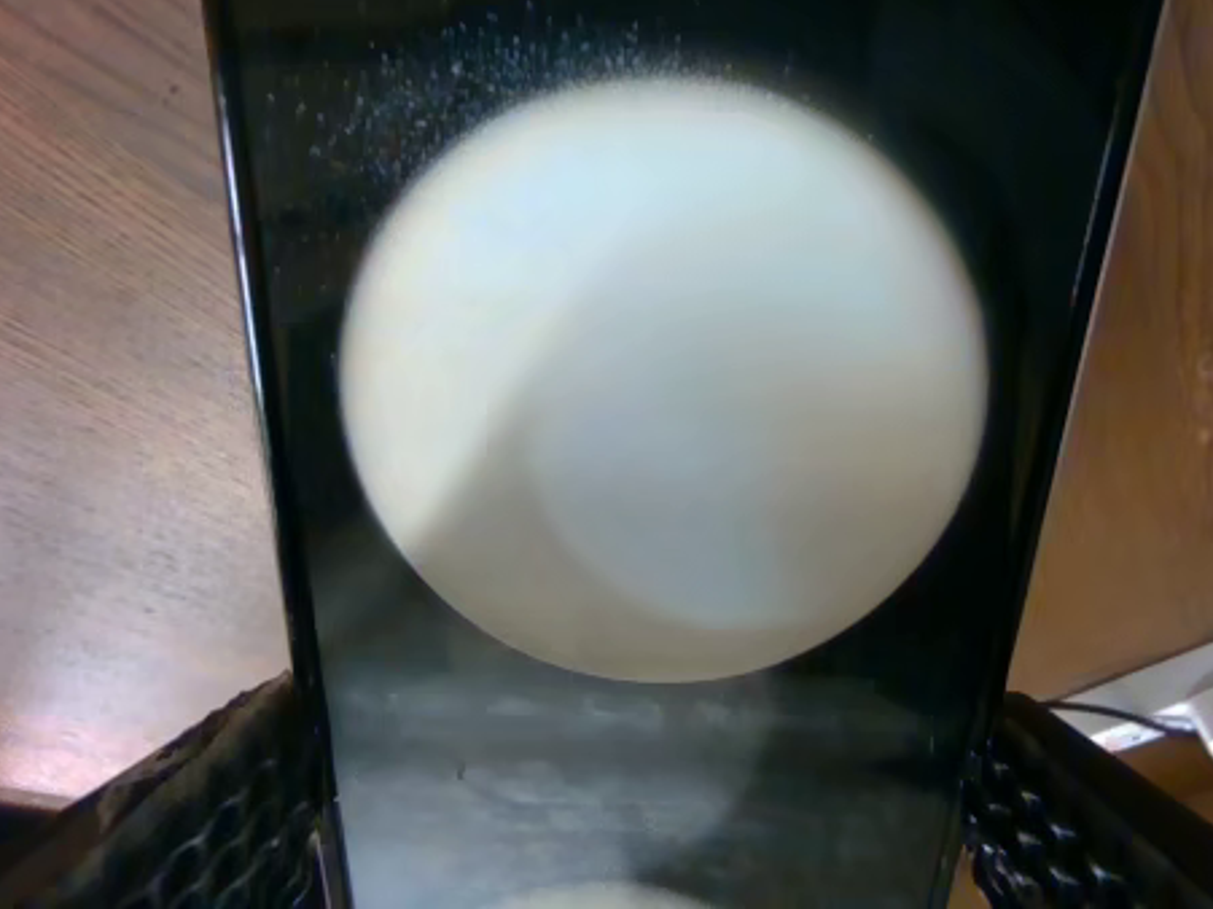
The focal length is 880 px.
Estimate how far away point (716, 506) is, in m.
0.08
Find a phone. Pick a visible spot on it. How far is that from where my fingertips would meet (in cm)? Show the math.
Where the fingertips would meet: at (651, 735), depth: about 9.5 cm
Phone: at (536, 783), depth: about 9.4 cm
Forward = object depth - fingertip depth = 9.4 - 9.5 = -0.1 cm
Right of the fingertips: about -1.2 cm
Down from the fingertips: about 0.5 cm
Distance = sqrt(forward^2 + right^2 + down^2) = sqrt((-0.1)^2 + (-1.2)^2 + 0.5^2) = 1.3 cm
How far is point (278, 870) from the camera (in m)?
0.08
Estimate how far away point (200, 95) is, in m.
0.16
